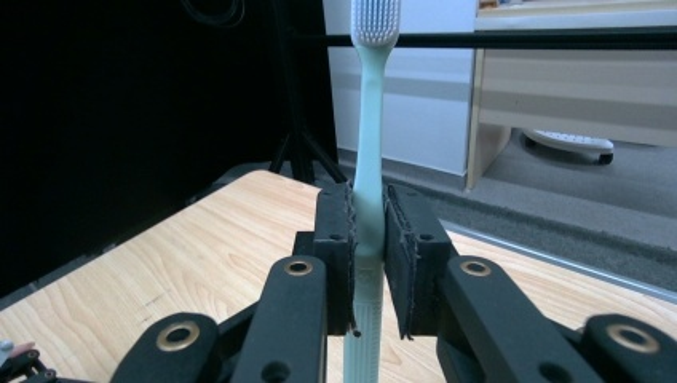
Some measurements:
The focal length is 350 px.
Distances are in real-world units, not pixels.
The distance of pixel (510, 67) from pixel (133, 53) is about 1.31 m.
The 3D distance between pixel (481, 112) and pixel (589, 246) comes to 0.63 m.
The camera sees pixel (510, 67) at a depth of 1.27 m.
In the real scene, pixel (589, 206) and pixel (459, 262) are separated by 1.66 m, point to point.
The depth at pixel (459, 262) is 0.07 m.
